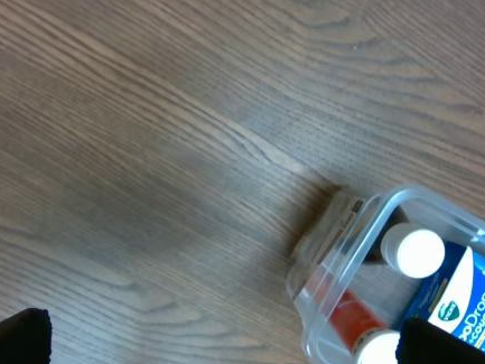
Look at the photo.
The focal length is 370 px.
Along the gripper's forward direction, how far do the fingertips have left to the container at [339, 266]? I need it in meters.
0.122 meters

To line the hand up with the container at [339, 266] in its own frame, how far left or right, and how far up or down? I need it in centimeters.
7.6 centimeters to the right and 6.8 centimeters down

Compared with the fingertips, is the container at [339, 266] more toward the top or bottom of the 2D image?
top

